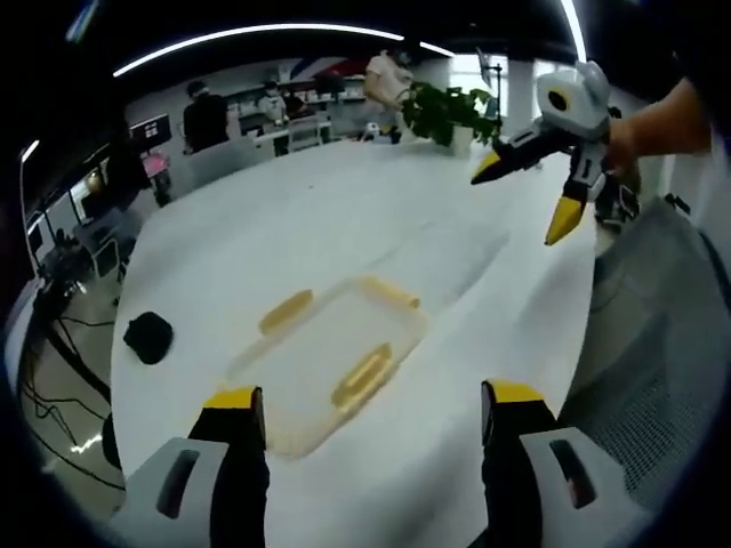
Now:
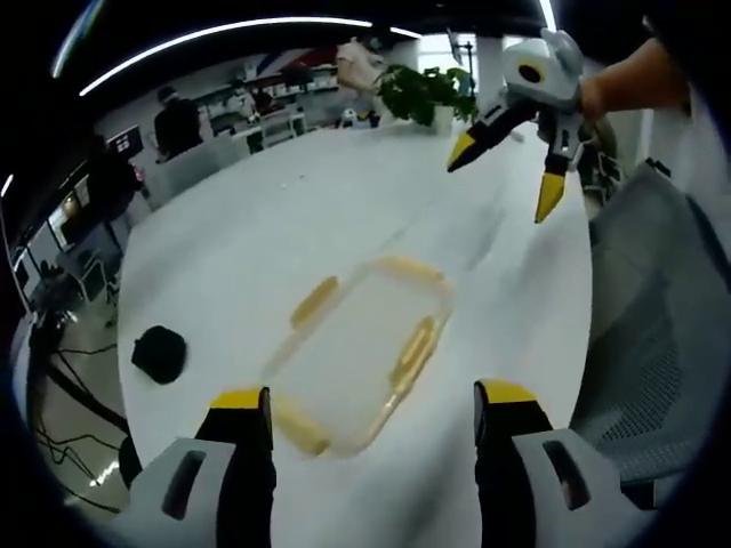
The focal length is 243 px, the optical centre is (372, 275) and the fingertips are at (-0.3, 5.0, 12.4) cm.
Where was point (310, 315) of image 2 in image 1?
[280, 324]
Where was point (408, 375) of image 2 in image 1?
[355, 397]
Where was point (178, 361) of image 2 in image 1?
[164, 346]
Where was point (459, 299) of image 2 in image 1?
[433, 328]
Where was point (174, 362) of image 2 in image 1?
[160, 346]
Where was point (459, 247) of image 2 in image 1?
[446, 274]
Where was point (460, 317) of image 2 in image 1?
[427, 348]
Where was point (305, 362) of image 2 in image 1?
[267, 367]
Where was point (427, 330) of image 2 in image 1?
[383, 356]
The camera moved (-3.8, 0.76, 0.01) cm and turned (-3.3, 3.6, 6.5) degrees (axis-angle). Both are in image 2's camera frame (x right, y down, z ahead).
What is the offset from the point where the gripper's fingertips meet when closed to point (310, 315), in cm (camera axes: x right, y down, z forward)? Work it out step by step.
Match in image 1: (280, 324)
Lens distortion: too large to triangulate
Depth by eye ≈ 21.2 cm
Right of the camera ≈ -5.6 cm
Down from the camera ≈ 3.7 cm
Offset = (right, down, depth) − fingertips = (-5.6, 3.7, 21.2) − (-0.3, 5.0, 12.4) = (-5.3, -1.3, 8.8) cm
Is that point where the fingertips would close? no
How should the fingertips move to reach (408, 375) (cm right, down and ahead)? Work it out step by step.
Match in image 1: (355, 397)
Lens distortion: small
Without the rotation = (355, 397) rotated by (3.3, -3.6, -6.5) degrees = (353, 382)
Disparity in x = 353 − 408 = -55 px
Pixels from centre = 353 − 372 = -19 px
Depth = (focal length × move right − pixels from centre × move ahead) / disparity = (243 × (-3.8) − (-19) × 0.01) / (-55) = (-923.4 − (-0.19)) / (-55) = -923.21 / (-55) = 16.8 cm
Right of the camera ≈ 2.7 cm
Down from the camera ≈ 7.4 cm
Offset = (right, down, depth) − fingertips = (2.7, 7.4, 16.8) − (-0.3, 5.0, 12.4) = (3.0, 2.4, 4.4) cm
Is that point where the fingertips would close? no
